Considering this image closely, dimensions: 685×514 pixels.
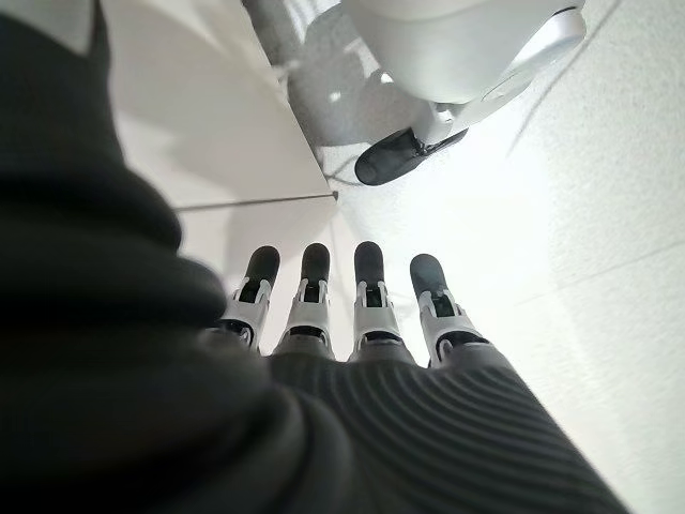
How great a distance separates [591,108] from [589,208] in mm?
129

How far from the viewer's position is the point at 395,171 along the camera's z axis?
1.494 feet

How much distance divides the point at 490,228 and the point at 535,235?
0.194ft

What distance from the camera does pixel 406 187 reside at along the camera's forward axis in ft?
1.590

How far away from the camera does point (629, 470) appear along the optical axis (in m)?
0.466

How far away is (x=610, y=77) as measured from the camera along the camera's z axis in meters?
0.398

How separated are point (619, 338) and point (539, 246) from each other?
6.78 inches

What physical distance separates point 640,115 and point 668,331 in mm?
296

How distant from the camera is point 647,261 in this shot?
0.425 meters

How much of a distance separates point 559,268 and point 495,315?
108mm

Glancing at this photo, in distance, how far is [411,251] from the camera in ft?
1.635

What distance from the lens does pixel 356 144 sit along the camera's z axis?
0.487m

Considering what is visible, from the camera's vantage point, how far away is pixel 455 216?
18.68 inches

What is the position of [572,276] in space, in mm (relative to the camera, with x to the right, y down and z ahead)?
(363, 25, 450)

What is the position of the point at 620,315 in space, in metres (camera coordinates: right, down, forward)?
(0.428, 0.079, 0.442)

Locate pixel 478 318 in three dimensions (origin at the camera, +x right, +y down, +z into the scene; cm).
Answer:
(25.2, 9.1, 49.0)

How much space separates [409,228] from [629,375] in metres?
0.377

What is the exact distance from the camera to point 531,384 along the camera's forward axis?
48.5cm
